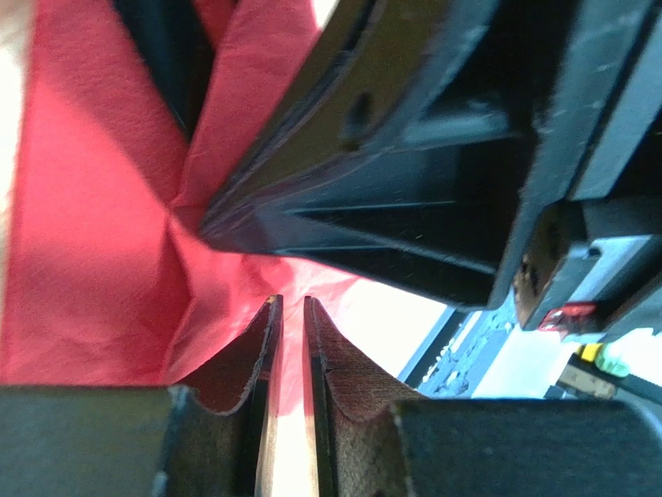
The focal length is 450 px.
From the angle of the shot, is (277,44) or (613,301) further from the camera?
(277,44)

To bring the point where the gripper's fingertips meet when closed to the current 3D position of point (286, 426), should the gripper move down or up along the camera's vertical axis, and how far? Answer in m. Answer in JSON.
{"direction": "down", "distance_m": 0.064}

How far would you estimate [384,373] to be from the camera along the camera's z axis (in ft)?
0.287

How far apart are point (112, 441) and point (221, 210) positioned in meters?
0.088

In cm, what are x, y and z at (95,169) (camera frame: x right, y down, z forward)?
(-5.6, -1.9, 10.3)

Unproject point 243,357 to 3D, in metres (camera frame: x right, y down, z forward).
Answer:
(-0.018, 0.023, 0.092)

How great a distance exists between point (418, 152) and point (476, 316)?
0.310 meters

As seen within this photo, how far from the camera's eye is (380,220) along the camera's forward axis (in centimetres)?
10.1

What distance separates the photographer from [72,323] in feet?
0.365

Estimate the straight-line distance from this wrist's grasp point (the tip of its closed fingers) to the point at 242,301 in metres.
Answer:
0.018

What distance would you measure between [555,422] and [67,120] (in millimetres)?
105

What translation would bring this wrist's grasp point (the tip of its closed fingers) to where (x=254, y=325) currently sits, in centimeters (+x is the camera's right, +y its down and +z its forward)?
(-0.7, -0.1, -3.4)

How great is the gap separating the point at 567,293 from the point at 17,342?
0.120m

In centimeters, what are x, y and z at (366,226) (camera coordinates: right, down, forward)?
(0.8, -0.5, 10.1)

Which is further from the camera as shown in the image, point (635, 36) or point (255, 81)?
point (255, 81)

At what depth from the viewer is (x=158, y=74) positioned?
105 mm

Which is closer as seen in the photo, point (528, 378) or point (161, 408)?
point (161, 408)

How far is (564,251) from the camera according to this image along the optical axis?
0.219 ft

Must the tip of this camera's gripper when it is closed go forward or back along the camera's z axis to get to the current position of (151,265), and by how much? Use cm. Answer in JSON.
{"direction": "back", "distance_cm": 2.5}

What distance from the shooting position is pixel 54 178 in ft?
0.318

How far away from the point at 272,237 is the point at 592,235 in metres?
0.074

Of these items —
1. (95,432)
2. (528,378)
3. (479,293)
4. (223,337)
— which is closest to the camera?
(95,432)

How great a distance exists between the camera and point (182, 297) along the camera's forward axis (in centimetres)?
13.4

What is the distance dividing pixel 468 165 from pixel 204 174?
0.073 metres

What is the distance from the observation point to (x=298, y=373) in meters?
0.199

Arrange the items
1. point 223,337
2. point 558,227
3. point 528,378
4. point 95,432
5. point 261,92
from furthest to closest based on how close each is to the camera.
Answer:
point 528,378 > point 223,337 > point 261,92 > point 558,227 > point 95,432

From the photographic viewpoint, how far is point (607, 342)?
92mm
